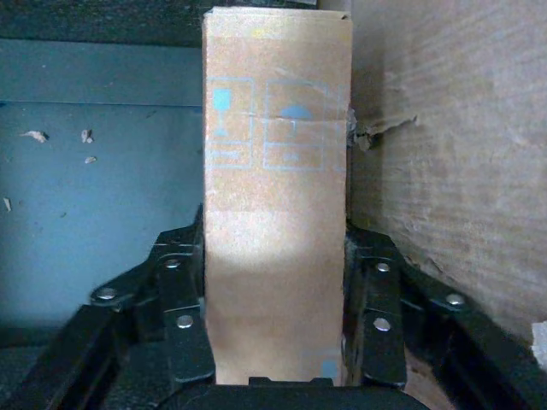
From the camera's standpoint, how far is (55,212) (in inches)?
10.24

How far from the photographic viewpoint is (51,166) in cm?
25.5

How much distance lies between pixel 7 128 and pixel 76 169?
0.172 feet

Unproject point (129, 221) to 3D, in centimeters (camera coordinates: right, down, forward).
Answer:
(-10.8, 1.3, 27.2)

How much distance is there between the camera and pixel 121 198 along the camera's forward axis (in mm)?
269

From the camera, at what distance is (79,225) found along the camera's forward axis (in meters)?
0.27

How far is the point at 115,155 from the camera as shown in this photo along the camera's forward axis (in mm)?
263

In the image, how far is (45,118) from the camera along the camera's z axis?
24.9cm

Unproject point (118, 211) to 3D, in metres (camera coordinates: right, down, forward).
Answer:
(-0.115, 0.005, 0.270)

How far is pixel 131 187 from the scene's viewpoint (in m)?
0.27

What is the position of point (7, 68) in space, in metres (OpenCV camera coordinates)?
(-0.170, -0.087, 0.226)

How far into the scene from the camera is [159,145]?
26.9cm

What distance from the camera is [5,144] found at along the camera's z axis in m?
0.25

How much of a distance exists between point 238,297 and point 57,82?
0.657 ft

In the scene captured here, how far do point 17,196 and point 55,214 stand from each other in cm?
2.8
